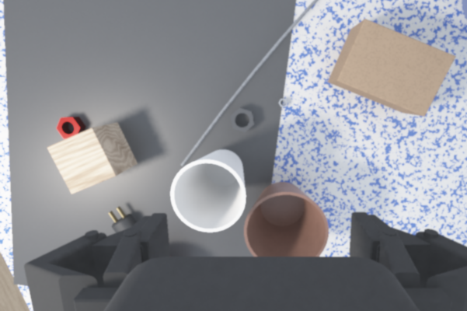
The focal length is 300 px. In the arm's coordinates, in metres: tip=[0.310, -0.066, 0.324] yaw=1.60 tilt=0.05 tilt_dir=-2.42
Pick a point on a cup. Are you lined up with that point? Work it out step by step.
Cup: at (210, 191)
Where the gripper would land: (263, 144)
Gap right in the image ≈ -0.063 m
Gap up in the image ≈ -0.051 m
Image right, in the arm's axes = (cos(yaw), sin(yaw)) = (cos(1.60), sin(1.60)) = (-0.029, 1.000)
Image up, in the arm's axes = (-sin(yaw), cos(yaw)) = (-1.000, -0.029)
Move = gap right × image right + gap up × image up = -0.063 × (-0.029, 1.000) + (-0.051) × (-1.000, -0.029) = (0.053, -0.062) m
Goal = tip + move = (0.310, -0.066) + (0.053, -0.062) = (0.363, -0.128) m
Distance to move = √(0.053² + (-0.062)²) = 0.082 m
Lined up (within 0.02 m)? 0.082 ≥ 0.02, so no
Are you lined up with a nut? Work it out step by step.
Nut: at (238, 127)
Where the gripper would land: (263, 144)
Gap right in the image ≈ -0.028 m
Gap up in the image ≈ 0.023 m
Image right, in the arm's axes = (cos(yaw), sin(yaw)) = (cos(1.60), sin(1.60)) = (-0.029, 1.000)
Image up, in the arm's axes = (-sin(yaw), cos(yaw)) = (-1.000, -0.029)
Move = gap right × image right + gap up × image up = -0.028 × (-0.029, 1.000) + 0.023 × (-1.000, -0.029) = (-0.022, -0.029) m
Goal = tip + move = (0.310, -0.066) + (-0.022, -0.029) = (0.288, -0.095) m
Distance to move = √((-0.022)² + (-0.029)²) = 0.036 m
Lined up (within 0.02 m)? 0.036 ≥ 0.02, so no
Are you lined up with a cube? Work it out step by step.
Cube: at (92, 156)
Where the gripper would land: (263, 144)
Gap right in the image ≈ -0.183 m
Gap up in the image ≈ -0.003 m
Image right, in the arm's axes = (cos(yaw), sin(yaw)) = (cos(1.60), sin(1.60)) = (-0.029, 1.000)
Image up, in the arm's axes = (-sin(yaw), cos(yaw)) = (-1.000, -0.029)
Move = gap right × image right + gap up × image up = -0.183 × (-0.029, 1.000) + (-0.003) × (-1.000, -0.029) = (0.008, -0.183) m
Goal = tip + move = (0.310, -0.066) + (0.008, -0.183) = (0.318, -0.249) m
Distance to move = √(0.008² + (-0.183)²) = 0.183 m
Lined up (within 0.02 m)? 0.183 ≥ 0.02, so no
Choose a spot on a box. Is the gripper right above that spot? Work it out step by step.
Box: at (390, 68)
Where the gripper would land: (263, 144)
Gap right in the image ≈ 0.126 m
Gap up in the image ≈ 0.083 m
Image right, in the arm's axes = (cos(yaw), sin(yaw)) = (cos(1.60), sin(1.60)) = (-0.029, 1.000)
Image up, in the arm's axes = (-sin(yaw), cos(yaw)) = (-1.000, -0.029)
Move = gap right × image right + gap up × image up = 0.126 × (-0.029, 1.000) + 0.083 × (-1.000, -0.029) = (-0.087, 0.124) m
Goal = tip + move = (0.310, -0.066) + (-0.087, 0.124) = (0.223, 0.058) m
Distance to move = √((-0.087)² + 0.124²) = 0.151 m
Lined up (within 0.02 m)? 0.151 ≥ 0.02, so no
